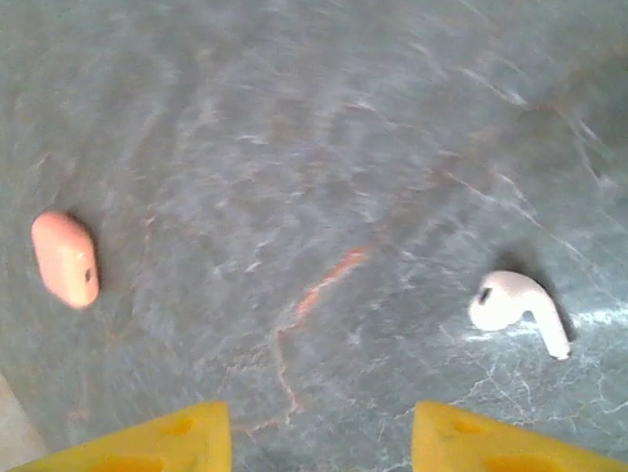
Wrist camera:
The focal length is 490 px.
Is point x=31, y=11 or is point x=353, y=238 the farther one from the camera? point x=31, y=11
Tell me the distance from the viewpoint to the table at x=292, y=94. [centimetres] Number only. 17.3
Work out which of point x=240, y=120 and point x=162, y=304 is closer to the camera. point x=240, y=120
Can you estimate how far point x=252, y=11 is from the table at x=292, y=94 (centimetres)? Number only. 3.1
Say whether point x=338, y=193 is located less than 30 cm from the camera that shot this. Yes.
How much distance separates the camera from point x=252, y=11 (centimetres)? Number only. 16.9
